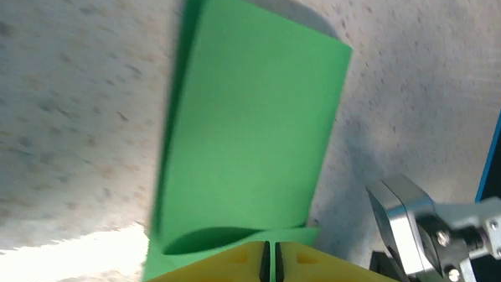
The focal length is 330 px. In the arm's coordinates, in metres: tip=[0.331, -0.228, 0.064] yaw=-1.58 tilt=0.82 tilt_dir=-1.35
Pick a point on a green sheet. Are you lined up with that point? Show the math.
Green sheet: pixel (261, 76)
Where the gripper would land if lowered straight down: (175, 195)
Offset right in the image ≈ 0.042 m
Offset up in the image ≈ 0.043 m
Image right, in the arm's axes = (cos(yaw), sin(yaw)) = (cos(-1.58), sin(-1.58)) = (-0.009, -1.000)
Image up, in the arm's axes = (-sin(yaw), cos(yaw)) = (1.000, -0.009)
Move = offset right · image right + offset up · image up = 0.042 · (-0.009, -1.000) + 0.043 · (1.000, -0.009) = (0.043, -0.042) m
Target = tip + move = (0.331, -0.228) + (0.043, -0.042) = (0.374, -0.270) m
Distance to move = √(0.043² + (-0.042)²) = 0.060 m
Lined up (within 0.02 m)? 0.060 ≥ 0.02, so no
